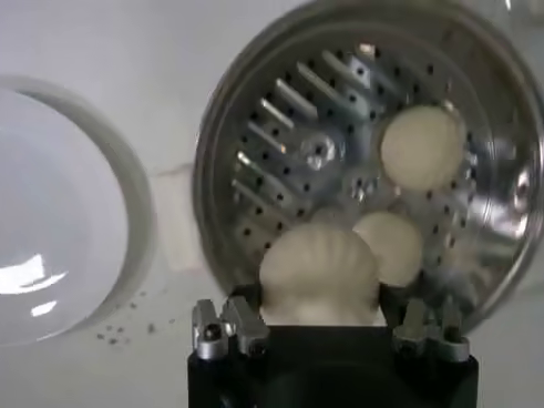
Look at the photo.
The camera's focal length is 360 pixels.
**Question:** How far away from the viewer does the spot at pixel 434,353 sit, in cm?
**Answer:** 14.5 cm

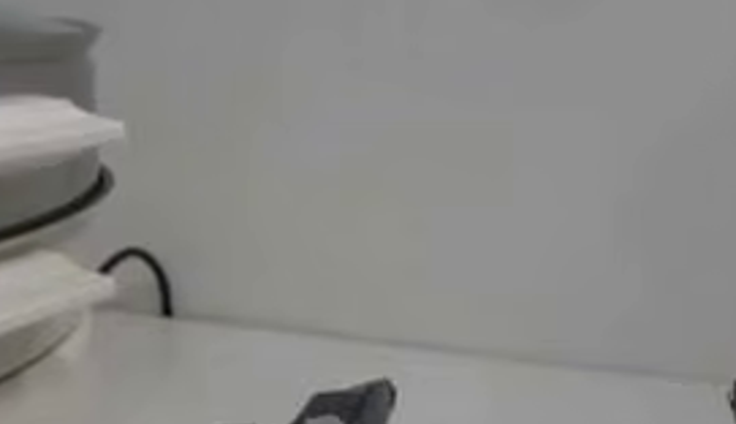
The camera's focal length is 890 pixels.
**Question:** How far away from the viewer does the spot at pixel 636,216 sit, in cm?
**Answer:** 55.9 cm

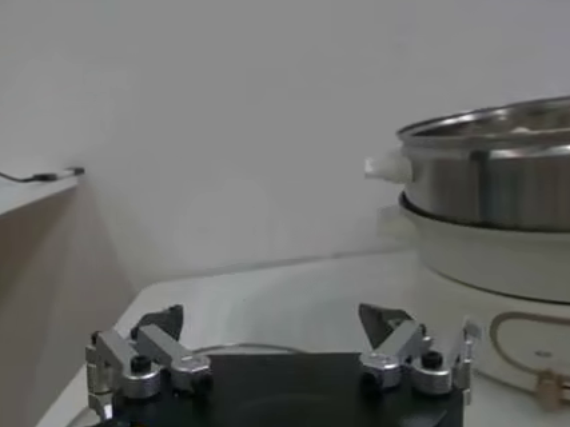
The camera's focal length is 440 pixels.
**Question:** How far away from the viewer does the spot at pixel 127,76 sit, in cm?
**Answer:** 70.1 cm

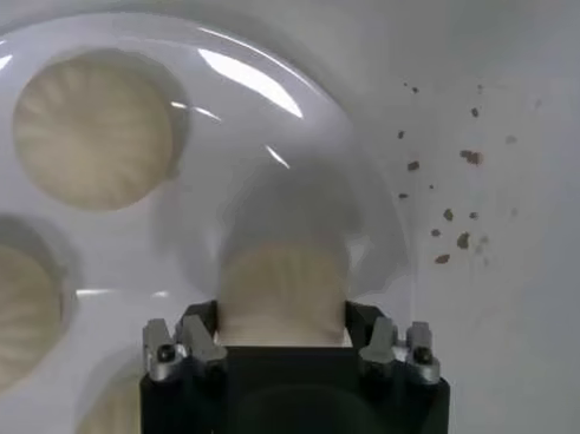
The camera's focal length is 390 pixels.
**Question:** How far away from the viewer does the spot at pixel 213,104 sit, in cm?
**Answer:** 22.8 cm

